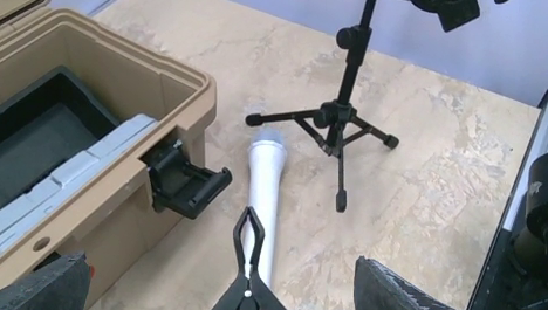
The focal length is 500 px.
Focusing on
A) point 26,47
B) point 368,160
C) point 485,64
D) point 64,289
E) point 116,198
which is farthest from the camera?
point 485,64

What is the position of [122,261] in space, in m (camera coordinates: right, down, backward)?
(-0.156, 0.110, -0.505)

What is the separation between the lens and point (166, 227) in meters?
0.547

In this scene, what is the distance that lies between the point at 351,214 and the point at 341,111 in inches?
4.81

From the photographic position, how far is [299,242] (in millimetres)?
568

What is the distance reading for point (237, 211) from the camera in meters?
0.593

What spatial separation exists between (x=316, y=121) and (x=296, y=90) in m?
0.164

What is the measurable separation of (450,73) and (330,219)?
1.178 ft

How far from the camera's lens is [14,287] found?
107 mm

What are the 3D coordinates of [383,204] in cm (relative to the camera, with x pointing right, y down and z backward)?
(13.0, 6.0, -60.9)

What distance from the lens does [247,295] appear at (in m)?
0.284

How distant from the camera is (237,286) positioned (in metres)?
0.283

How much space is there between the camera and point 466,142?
683 mm

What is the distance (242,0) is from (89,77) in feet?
1.373

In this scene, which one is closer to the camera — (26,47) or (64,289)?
(64,289)

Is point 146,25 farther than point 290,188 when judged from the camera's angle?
Yes

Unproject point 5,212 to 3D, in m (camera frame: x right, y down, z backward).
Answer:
(-0.218, 0.046, -0.394)

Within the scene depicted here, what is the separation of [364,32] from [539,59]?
0.343 metres

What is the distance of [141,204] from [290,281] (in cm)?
18.4

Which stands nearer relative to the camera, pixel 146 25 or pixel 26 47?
pixel 26 47

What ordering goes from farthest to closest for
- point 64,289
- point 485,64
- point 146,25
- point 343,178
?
point 146,25 → point 485,64 → point 343,178 → point 64,289

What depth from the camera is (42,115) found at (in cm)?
57.2

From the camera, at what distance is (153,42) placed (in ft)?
2.656
